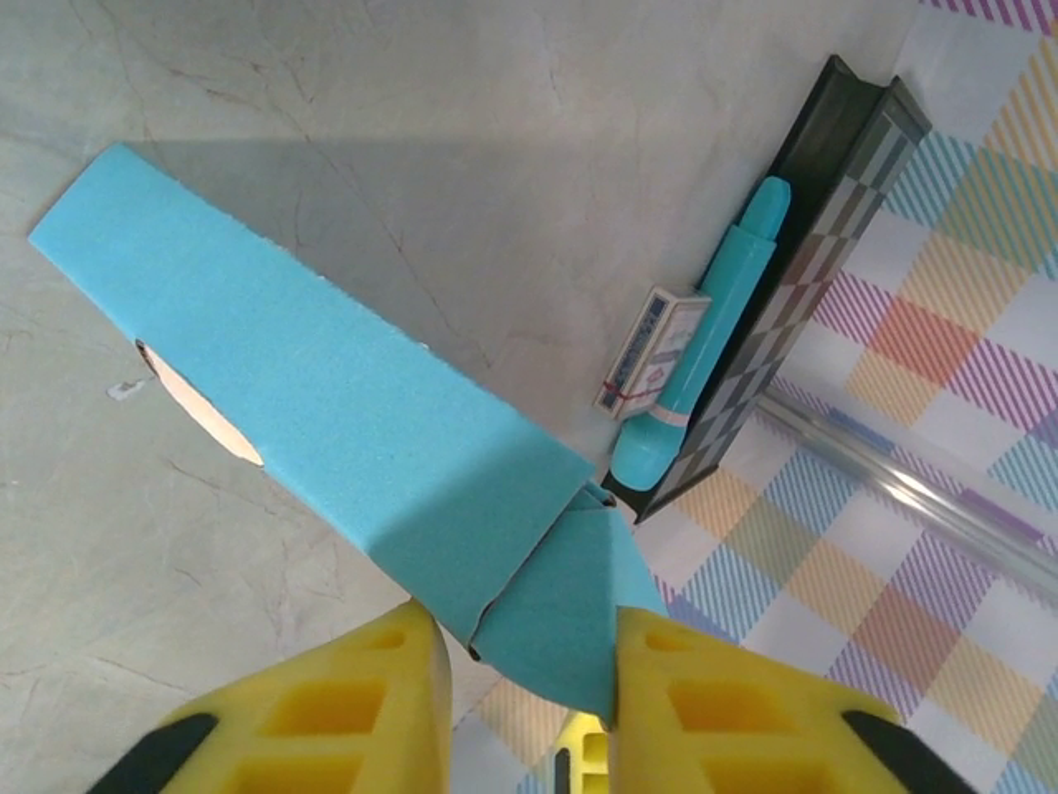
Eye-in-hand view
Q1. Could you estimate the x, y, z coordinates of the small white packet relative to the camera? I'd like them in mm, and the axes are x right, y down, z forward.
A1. 80, -29, 401

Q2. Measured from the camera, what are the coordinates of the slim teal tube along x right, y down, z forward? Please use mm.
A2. 141, -57, 437

